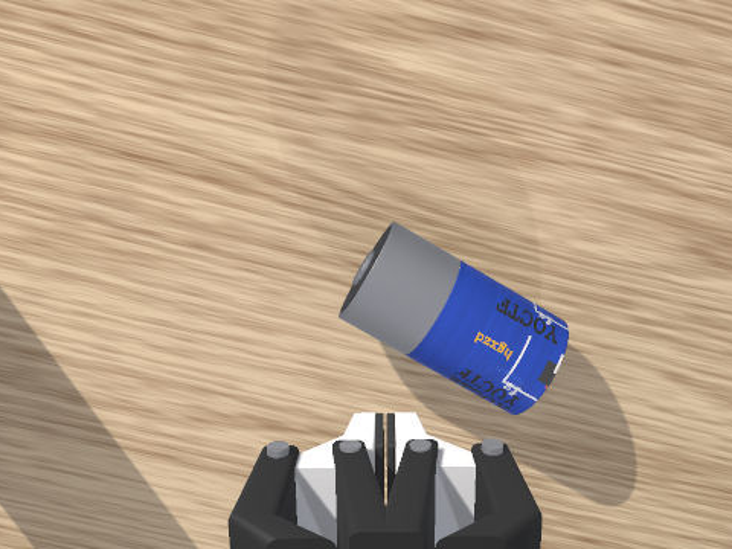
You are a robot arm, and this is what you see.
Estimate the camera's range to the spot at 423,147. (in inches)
8.4 inches.
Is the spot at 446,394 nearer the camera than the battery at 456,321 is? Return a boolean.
False
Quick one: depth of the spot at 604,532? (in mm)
246 millimetres.
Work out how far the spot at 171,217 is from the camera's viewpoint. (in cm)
22.4 centimetres.
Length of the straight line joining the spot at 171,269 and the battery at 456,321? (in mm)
96 millimetres.
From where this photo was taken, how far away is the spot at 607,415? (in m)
0.233 metres.
